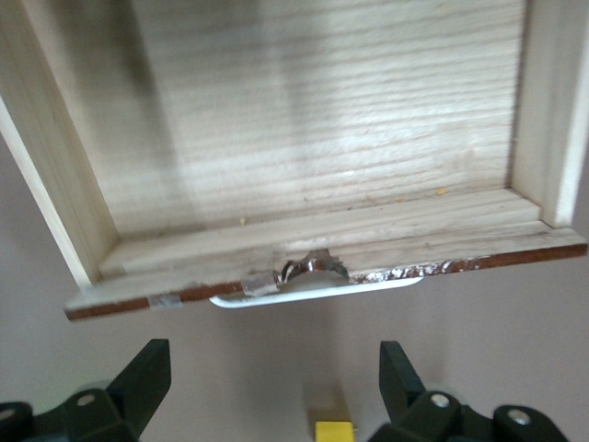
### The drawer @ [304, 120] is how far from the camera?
24.2 cm

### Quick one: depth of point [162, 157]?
25.2 cm

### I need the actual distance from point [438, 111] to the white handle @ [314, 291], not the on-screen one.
15.0 cm

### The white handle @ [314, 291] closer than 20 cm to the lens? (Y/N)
N

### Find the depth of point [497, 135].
24.4 cm

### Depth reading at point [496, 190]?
25.7 cm

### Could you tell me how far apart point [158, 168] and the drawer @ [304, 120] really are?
10.9 cm

